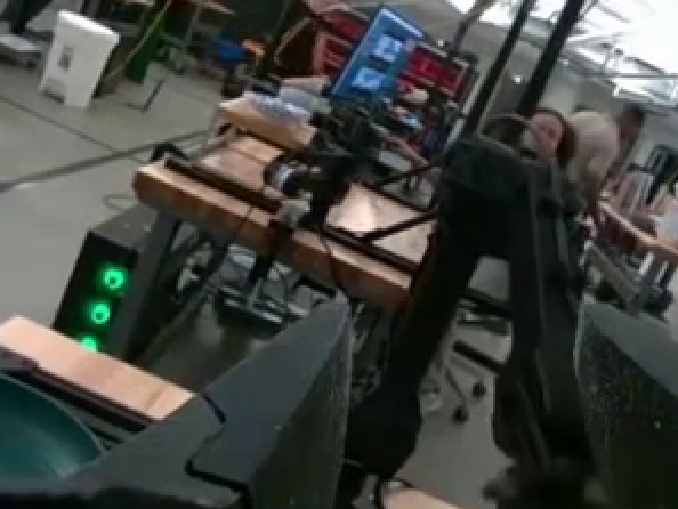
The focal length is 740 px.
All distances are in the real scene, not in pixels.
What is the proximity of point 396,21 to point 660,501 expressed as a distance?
3034 mm

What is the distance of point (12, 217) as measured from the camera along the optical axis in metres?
3.286

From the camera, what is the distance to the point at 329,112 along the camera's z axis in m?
2.086

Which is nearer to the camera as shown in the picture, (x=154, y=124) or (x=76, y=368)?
(x=76, y=368)

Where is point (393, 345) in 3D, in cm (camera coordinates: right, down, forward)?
(5.1, 8.2, 67.5)

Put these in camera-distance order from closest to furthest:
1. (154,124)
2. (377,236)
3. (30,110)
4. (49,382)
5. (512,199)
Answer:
(512,199) → (49,382) → (377,236) → (30,110) → (154,124)

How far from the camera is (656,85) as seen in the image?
4973 millimetres

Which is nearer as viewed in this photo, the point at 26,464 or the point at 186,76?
the point at 26,464

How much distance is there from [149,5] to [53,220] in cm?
256.0

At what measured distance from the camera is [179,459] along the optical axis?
63mm

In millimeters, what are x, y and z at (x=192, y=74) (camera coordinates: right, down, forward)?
(-1109, -1392, 5721)

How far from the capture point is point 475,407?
10.605 ft

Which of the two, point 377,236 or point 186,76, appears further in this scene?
point 186,76

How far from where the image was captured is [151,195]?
1.686 metres

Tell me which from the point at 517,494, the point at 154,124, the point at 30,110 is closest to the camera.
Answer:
the point at 517,494

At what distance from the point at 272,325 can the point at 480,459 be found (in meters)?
0.939

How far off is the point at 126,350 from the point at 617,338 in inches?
85.26

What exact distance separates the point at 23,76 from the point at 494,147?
539.0 cm

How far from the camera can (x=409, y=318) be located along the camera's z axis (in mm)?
668

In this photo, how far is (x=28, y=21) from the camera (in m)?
5.517

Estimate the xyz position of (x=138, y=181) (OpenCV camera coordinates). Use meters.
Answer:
(-0.443, -0.165, 1.685)

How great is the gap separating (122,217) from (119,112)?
3358 mm

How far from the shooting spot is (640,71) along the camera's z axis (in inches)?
196.93
